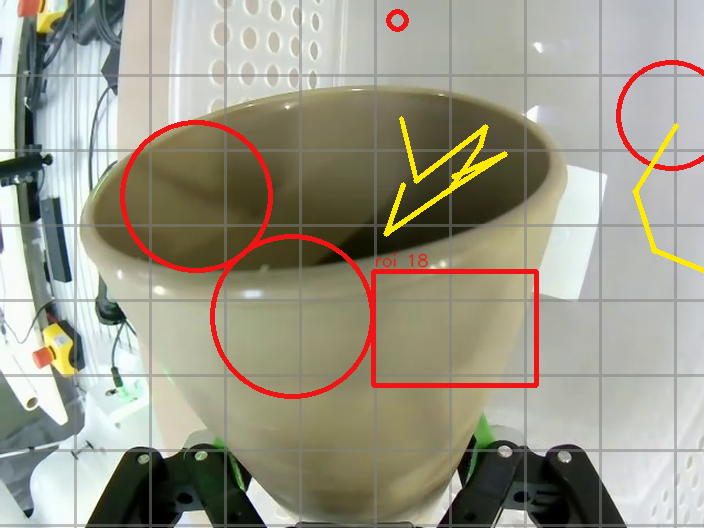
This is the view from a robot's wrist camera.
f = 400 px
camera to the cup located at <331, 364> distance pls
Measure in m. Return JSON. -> {"result_m": 0.053}
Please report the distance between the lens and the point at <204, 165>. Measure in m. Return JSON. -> {"result_m": 0.091}
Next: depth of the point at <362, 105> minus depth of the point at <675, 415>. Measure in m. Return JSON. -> {"result_m": -0.035}
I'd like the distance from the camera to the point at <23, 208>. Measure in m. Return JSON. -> {"result_m": 0.550}
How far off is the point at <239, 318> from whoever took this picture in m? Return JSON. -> {"result_m": 0.049}
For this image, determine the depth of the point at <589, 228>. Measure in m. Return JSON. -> {"result_m": 0.132}
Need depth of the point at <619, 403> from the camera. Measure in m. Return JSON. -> {"result_m": 0.143}
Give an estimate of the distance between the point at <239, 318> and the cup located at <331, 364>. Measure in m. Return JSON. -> {"result_m": 0.014}
